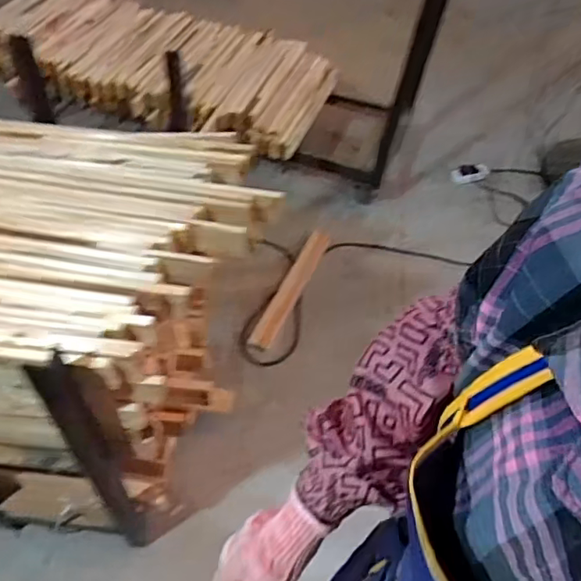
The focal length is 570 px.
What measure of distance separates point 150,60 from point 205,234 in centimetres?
130.2

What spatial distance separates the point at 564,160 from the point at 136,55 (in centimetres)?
170.4

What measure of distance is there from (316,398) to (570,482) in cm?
143.5

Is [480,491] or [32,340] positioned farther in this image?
[32,340]

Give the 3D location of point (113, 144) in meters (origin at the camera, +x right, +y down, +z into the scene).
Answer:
(-0.340, -0.282, 1.093)

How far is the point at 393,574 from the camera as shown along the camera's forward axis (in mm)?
517

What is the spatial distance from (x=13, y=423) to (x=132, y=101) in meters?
1.275

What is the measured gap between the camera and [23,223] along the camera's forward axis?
2.889ft

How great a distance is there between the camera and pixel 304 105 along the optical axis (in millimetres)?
1931

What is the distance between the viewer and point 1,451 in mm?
963

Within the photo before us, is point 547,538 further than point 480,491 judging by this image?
No

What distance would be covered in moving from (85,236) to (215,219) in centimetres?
20.2

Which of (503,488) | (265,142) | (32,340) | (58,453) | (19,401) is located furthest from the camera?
(265,142)

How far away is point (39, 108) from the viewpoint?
6.468 ft

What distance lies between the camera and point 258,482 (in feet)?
4.608

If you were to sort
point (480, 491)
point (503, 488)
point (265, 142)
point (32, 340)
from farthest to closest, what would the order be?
point (265, 142), point (32, 340), point (480, 491), point (503, 488)

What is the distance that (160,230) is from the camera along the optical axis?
88.2cm

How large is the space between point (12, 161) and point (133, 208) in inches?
10.88

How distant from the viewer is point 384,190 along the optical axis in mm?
1991

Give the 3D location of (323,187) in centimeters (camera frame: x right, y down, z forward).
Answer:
(11.9, -36.9, 204.5)

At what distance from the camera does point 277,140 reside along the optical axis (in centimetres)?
184.9

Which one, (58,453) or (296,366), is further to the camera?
(296,366)

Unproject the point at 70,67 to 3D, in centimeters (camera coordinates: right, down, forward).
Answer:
(-71.4, -72.4, 184.6)
